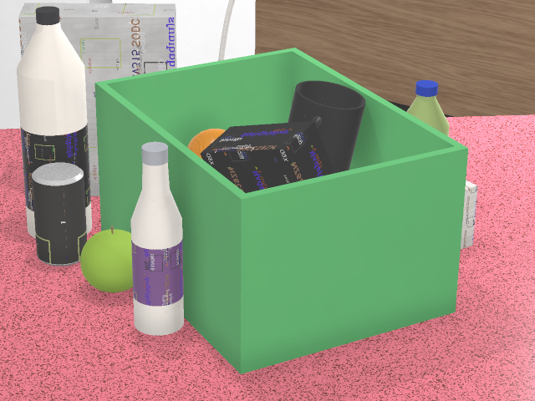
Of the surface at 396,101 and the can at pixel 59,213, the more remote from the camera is the surface at 396,101.
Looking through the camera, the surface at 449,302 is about 5.6 ft away.
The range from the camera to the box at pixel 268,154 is 5.4 ft.
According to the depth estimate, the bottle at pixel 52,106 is 5.9 ft from the camera.
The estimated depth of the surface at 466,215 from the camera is 6.1 ft.
